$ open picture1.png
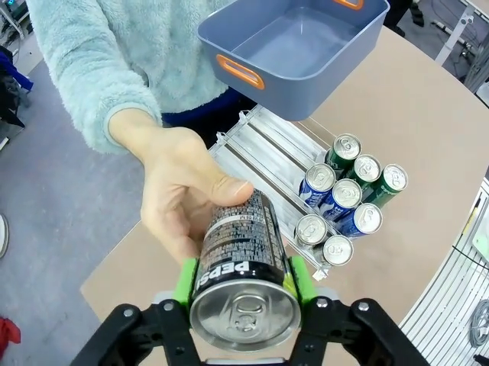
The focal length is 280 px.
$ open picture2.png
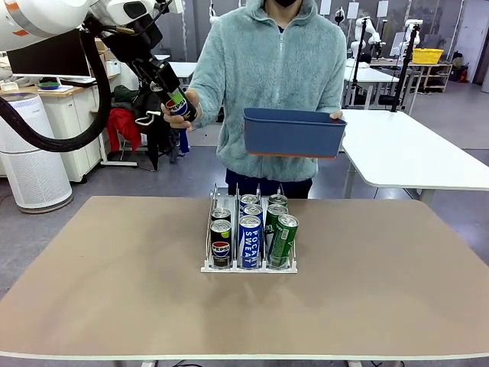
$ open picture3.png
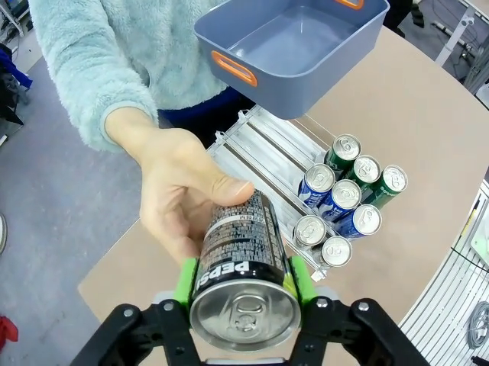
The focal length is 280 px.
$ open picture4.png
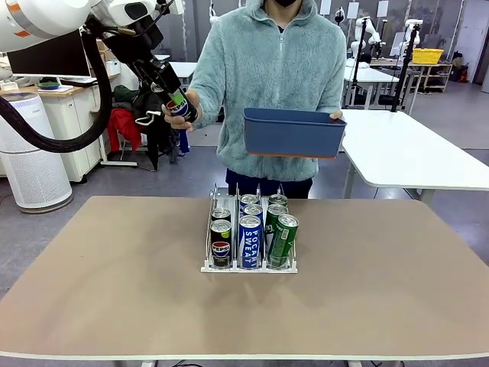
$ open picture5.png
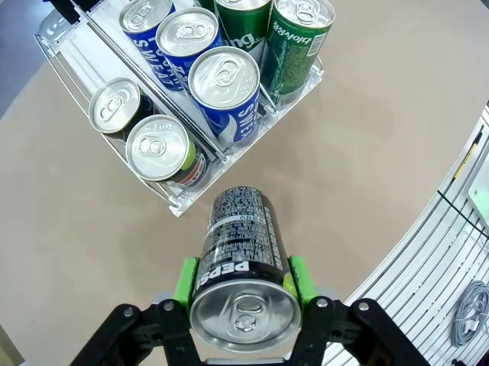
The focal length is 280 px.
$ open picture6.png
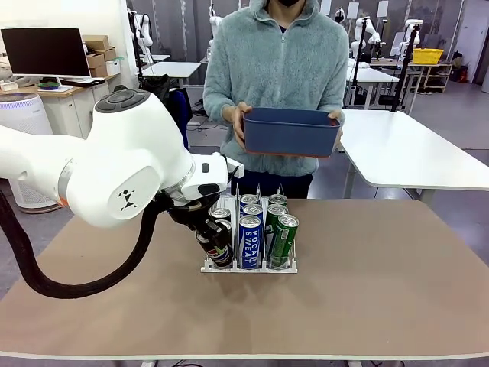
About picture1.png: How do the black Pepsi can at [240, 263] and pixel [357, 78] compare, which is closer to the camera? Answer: The black Pepsi can at [240, 263].
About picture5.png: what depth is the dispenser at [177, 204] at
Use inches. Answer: 12.1 inches.
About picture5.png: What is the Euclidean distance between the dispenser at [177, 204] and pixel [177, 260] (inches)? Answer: 2.8 inches.
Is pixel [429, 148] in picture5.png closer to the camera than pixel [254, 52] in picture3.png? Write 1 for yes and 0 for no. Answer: 1
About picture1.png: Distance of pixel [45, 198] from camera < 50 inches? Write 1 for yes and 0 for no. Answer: 0
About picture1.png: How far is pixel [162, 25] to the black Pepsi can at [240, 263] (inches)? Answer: 18.4 inches.
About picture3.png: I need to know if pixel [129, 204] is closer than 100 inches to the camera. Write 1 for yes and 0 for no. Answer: 1
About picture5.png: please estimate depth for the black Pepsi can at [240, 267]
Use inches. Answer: 4.3 inches.
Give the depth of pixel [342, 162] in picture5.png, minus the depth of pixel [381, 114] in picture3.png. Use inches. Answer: -12.0 inches.
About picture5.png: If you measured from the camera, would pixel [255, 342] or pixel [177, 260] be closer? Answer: Pixel [255, 342].
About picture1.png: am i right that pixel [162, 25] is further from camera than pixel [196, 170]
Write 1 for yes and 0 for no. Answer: 1
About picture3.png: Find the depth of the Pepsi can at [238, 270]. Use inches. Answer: 4.2 inches.
